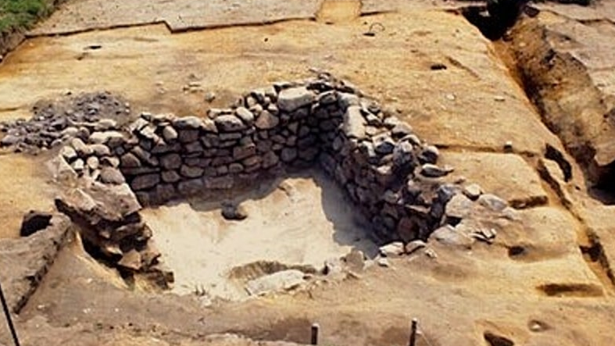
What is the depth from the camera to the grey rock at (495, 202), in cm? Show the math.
Edges: (480, 195), (506, 209)
Actual span parallel to the image plane: about 35.1 cm
Span in pixels = sqrt((506 - 480)^2 + (209 - 195)^2) = 30 px
Focal length: about 790 px
Distance = focal length * actual span / span in pixels = 790 * 35.1 / 30 = 924.3 cm
